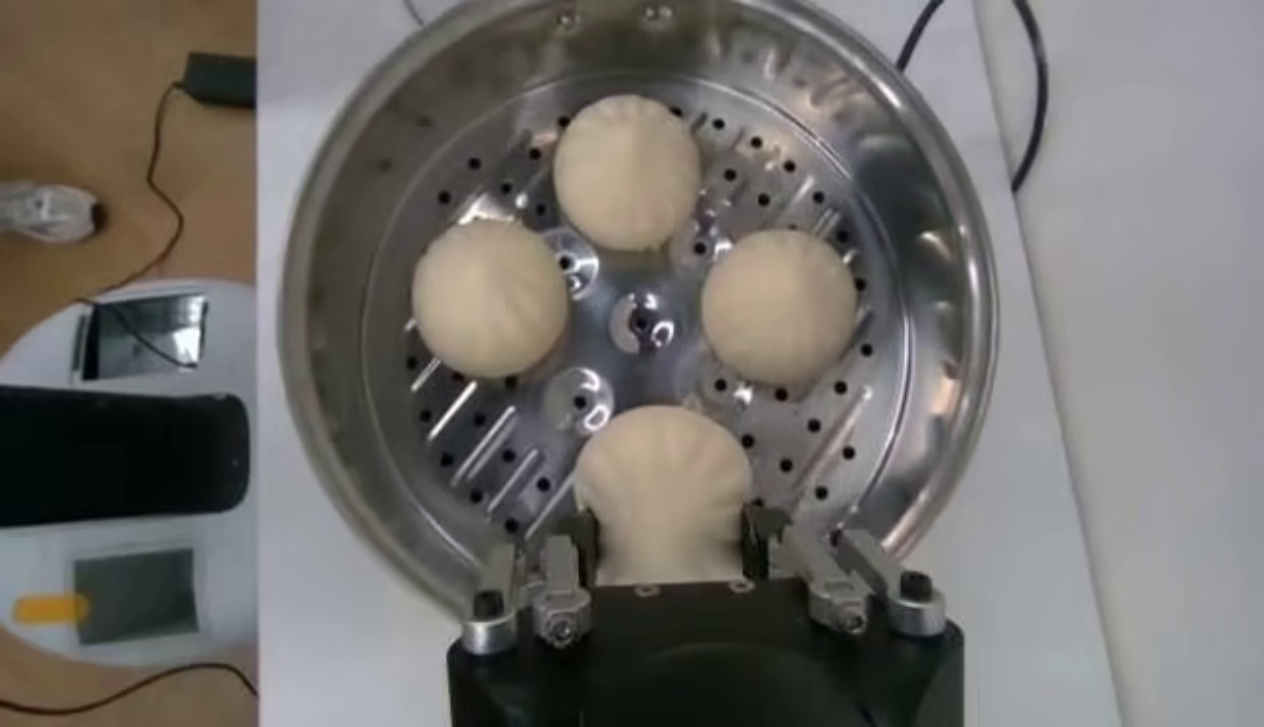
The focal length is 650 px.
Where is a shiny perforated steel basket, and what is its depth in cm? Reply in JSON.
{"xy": [441, 451], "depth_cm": 32.5}
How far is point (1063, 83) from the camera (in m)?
0.53
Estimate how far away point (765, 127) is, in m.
0.36
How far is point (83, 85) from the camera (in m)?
1.28
